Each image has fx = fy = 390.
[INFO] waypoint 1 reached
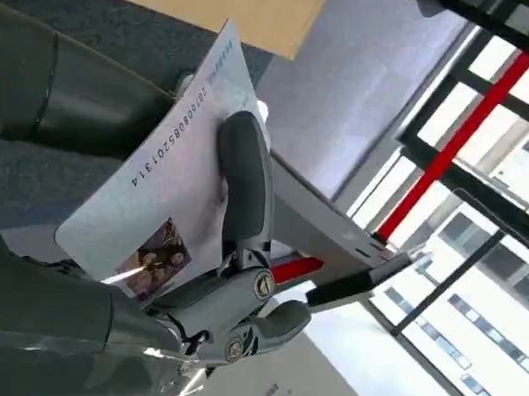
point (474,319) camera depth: 3.3 meters
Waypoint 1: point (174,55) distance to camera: 1.4 meters
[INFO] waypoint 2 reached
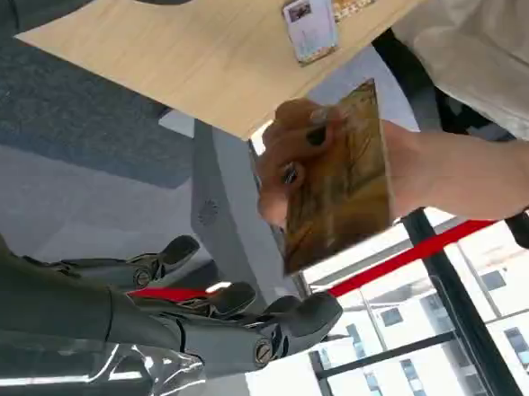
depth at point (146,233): 2.5 meters
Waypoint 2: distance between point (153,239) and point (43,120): 1.4 meters
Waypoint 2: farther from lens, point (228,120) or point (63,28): point (228,120)
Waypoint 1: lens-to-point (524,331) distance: 3.1 meters
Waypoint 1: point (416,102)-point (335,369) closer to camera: point (335,369)
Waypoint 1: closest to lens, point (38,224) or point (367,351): point (38,224)
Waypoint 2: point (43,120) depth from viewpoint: 1.4 meters
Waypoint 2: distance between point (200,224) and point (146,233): 1.3 meters
